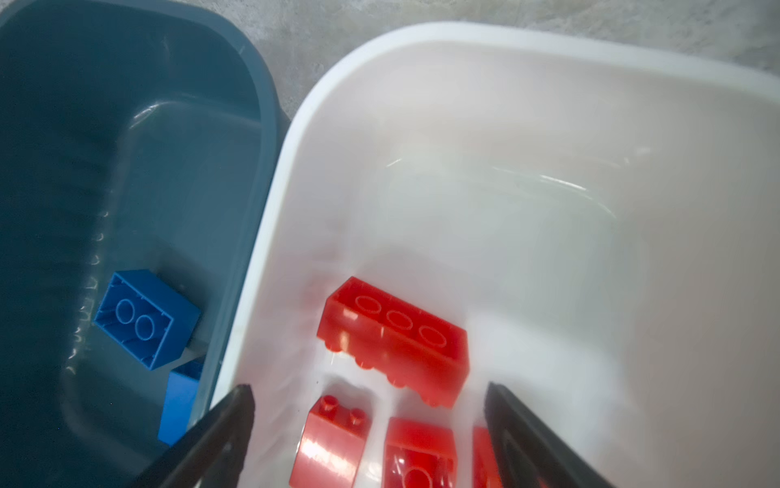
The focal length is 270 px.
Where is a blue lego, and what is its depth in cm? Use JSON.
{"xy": [147, 317], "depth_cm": 15.3}
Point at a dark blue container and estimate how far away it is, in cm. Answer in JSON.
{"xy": [142, 119], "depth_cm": 17.9}
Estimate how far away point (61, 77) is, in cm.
14.4
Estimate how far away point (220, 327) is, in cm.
9.5
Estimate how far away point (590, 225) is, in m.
0.127
